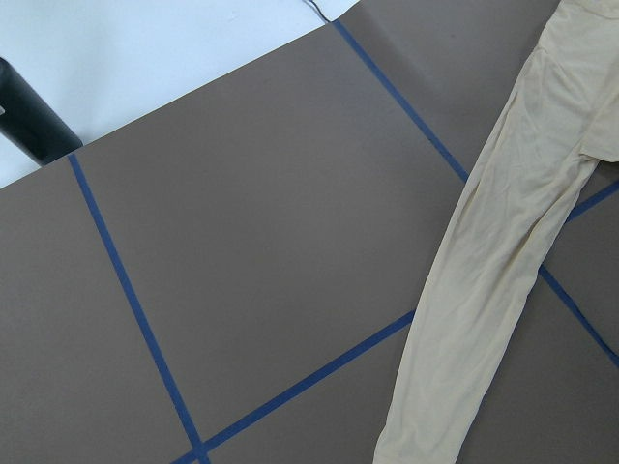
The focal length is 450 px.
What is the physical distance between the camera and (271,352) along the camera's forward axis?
0.48 m

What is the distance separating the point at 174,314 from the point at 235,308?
0.07m

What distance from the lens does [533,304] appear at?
479mm

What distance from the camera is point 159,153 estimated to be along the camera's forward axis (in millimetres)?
577

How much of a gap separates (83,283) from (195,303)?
13.6 centimetres

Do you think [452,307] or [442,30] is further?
[442,30]

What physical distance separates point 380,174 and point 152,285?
11.73 inches

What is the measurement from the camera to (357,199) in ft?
1.76

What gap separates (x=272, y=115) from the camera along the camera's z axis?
1.927 feet

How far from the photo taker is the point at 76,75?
746 mm

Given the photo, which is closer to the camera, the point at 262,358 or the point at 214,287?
the point at 262,358

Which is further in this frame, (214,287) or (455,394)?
(214,287)

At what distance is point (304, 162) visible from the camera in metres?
0.56

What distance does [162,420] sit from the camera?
460 millimetres

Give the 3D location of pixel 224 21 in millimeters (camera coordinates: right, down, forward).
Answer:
(-147, -367, 775)

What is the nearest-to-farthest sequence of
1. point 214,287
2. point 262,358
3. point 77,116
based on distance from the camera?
point 262,358
point 214,287
point 77,116

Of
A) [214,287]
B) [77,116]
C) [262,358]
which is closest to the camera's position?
[262,358]

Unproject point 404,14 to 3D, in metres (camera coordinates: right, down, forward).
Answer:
(0.134, -0.310, 0.634)

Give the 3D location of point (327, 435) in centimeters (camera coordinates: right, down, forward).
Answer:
(1.7, 19.9, 44.6)

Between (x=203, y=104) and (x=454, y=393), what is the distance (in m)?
0.46

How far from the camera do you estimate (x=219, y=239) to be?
52.9 centimetres

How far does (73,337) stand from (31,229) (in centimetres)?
15.4

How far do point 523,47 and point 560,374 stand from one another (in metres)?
0.42
